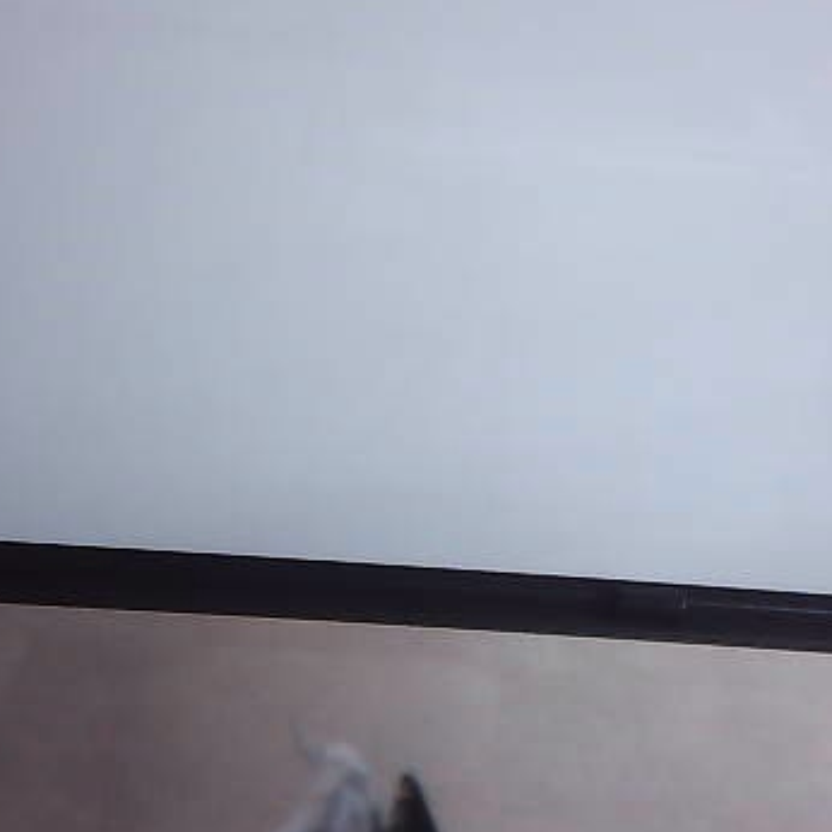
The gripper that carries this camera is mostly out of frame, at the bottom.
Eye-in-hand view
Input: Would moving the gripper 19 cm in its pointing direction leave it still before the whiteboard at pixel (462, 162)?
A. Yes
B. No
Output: A
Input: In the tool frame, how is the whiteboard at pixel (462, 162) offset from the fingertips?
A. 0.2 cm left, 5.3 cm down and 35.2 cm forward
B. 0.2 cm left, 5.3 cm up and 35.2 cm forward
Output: A
